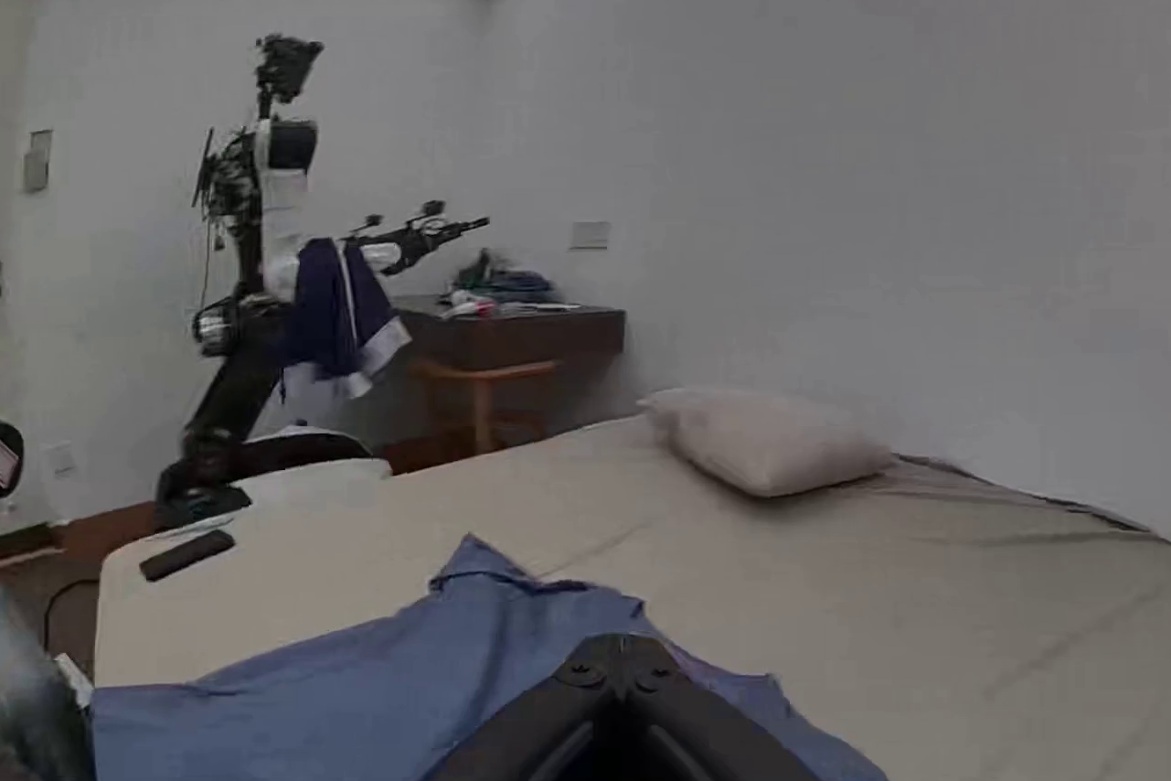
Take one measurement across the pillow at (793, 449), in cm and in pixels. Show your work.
Physical span ≈ 49.4 cm
Edges: (657, 428), (887, 464)
Span in pixels = √((887 - 657)² + (464 - 428)²) = 233 px
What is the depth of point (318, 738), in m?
0.344
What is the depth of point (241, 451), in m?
1.155
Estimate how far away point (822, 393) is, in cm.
130.7
